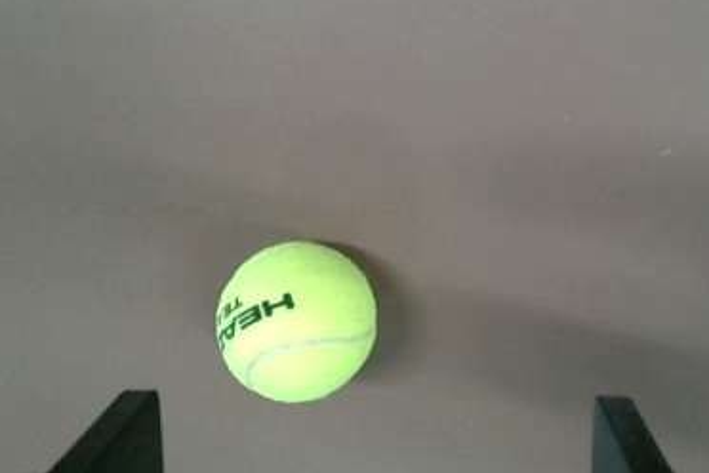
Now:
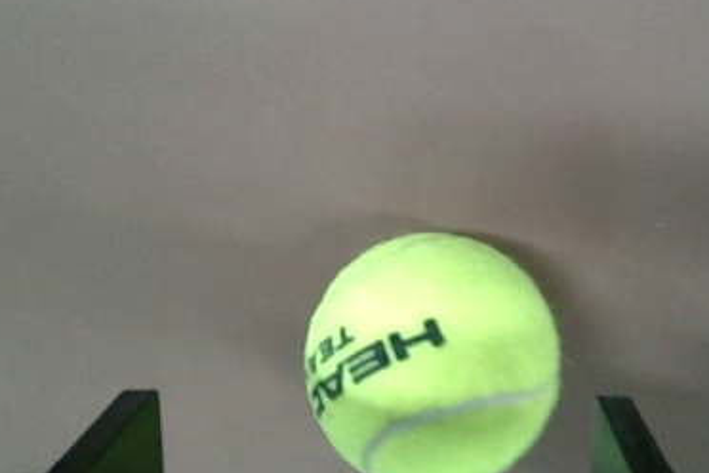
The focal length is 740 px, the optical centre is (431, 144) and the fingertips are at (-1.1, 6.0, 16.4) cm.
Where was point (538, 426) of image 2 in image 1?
[357, 361]
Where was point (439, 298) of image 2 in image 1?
[295, 281]
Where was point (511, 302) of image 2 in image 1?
[341, 285]
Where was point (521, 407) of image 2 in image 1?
[341, 348]
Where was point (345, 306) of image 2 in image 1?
[240, 285]
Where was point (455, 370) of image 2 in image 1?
[300, 324]
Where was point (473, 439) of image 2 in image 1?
[311, 367]
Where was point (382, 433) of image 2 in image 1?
[255, 360]
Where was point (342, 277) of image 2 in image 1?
[241, 268]
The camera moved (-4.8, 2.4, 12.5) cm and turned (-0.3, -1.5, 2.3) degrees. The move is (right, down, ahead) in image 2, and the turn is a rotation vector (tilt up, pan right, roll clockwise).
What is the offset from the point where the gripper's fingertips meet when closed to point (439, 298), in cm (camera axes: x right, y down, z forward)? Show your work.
In image 1: (295, 281)
Lens distortion: small
Corrected for the turn = (295, 281) rotated by (0.3, 1.5, -2.3) degrees = (321, 281)
Parallax in x = 321 - 439 = -118 px
Pixels from centre = 321 - 431 = -110 px
Depth = (focal length · move right - pixels from centre · move ahead) / parallax = (740 · (-4.8) - (-110) · 12.5) / (-118) = (-3552 - (-1375)) / (-118) = -2177 / (-118) = 18.4 cm
Right of the camera = (x - centre x) · depth / focal length = (439 - 431) · 18.4 / 740 = 0.2 cm
Down from the camera = (y - centre y) · depth / focal length = (298 - 144) · 18.4 / 740 = 3.8 cm
From the fingertips = (right, down, depth) - fingertips = (0.2, 3.8, 18.4) - (-1.1, 6.0, 16.4) = (1.3, -2.2, 2.0) cm
If I closed now, would that point be between the fingertips? no
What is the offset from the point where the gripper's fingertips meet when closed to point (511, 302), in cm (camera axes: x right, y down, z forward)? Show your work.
In image 1: (341, 285)
Lens distortion: small
Corrected for the turn = (341, 285) rotated by (0.3, 1.5, -2.3) degrees = (366, 284)
Parallax in x = 366 - 511 = -145 px
Pixels from centre = 366 - 431 = -65 px
Depth = (focal length · move right - pixels from centre · move ahead) / parallax = (740 · (-4.8) - (-65) · 12.5) / (-145) = (-3552 - (-812.5)) / (-145) = -2739.5 / (-145) = 18.9 cm
Right of the camera = (x - centre x) · depth / focal length = (511 - 431) · 18.9 / 740 = 2.0 cm
Down from the camera = (y - centre y) · depth / focal length = (302 - 144) · 18.9 / 740 = 4.0 cm
From the fingertips = (right, down, depth) - fingertips = (2.0, 4.0, 18.9) - (-1.1, 6.0, 16.4) = (3.1, -2.0, 2.5) cm
If I closed now, would that point be between the fingertips? no
